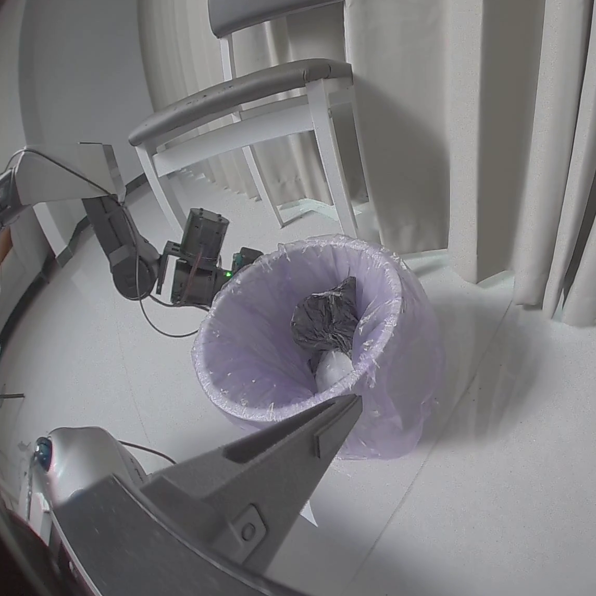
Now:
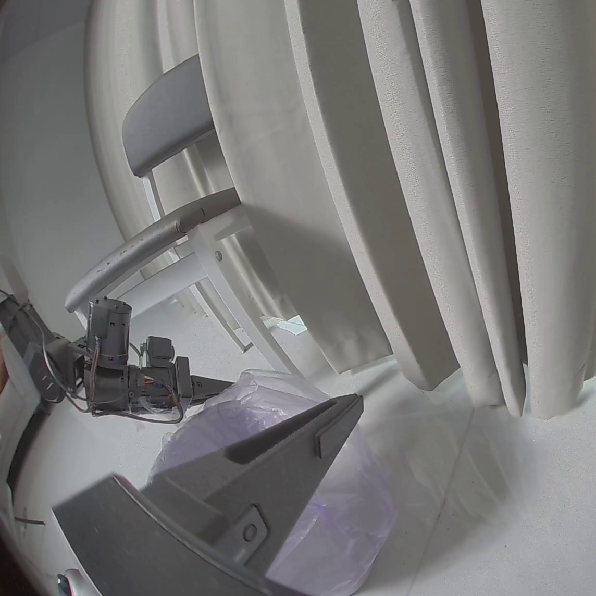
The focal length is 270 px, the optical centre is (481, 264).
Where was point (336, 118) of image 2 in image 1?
[492, 27]
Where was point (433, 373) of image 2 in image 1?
[483, 270]
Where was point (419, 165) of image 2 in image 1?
[562, 87]
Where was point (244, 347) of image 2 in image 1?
[282, 223]
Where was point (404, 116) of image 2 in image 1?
[564, 48]
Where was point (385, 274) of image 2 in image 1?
[483, 167]
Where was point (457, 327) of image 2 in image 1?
[534, 225]
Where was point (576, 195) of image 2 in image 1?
out of view
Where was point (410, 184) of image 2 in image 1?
[547, 98]
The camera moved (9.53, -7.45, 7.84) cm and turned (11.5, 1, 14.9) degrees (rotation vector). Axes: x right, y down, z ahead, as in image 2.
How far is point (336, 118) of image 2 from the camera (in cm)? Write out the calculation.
Match in image 1: (492, 27)
Lens distortion: too large to triangulate
Depth by eye ≈ 24.8 cm
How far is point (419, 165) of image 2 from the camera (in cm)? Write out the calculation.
Match in image 1: (562, 87)
Lens distortion: too large to triangulate
Depth by eye ≈ 23.0 cm
